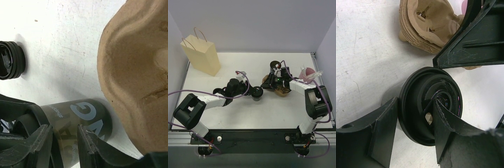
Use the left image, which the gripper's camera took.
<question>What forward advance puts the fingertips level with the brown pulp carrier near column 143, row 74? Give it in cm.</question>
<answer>1.1 cm</answer>
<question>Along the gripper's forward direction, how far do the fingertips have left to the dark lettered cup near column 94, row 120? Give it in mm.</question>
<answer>28 mm</answer>
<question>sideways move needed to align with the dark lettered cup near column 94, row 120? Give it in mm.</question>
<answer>37 mm right</answer>
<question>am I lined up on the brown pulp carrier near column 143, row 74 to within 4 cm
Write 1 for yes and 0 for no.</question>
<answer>0</answer>
